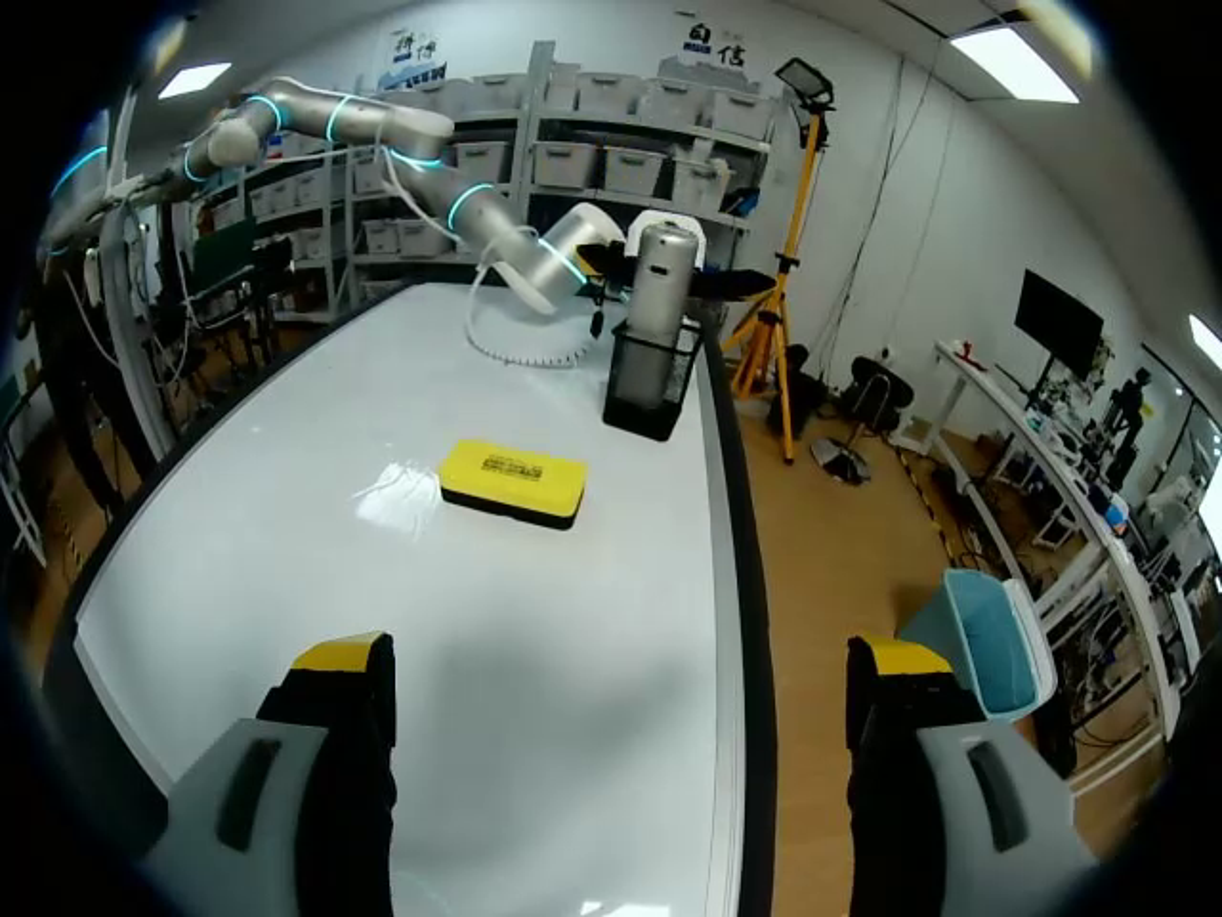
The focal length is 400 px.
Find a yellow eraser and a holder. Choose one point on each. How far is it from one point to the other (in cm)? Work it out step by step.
Yellow eraser: at (537, 488), depth: about 28.4 cm
Holder: at (646, 386), depth: about 37.2 cm
Difference across the image: about 12.3 cm
Depth difference = 37.2 - 28.4 = 8.8 cm
Straight-line distance = sqrt(difference across the image^2 + depth difference^2) = sqrt(12.3^2 + 8.8^2) = 15.1 cm
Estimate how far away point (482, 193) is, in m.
0.44
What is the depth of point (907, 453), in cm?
216.1
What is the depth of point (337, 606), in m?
0.20
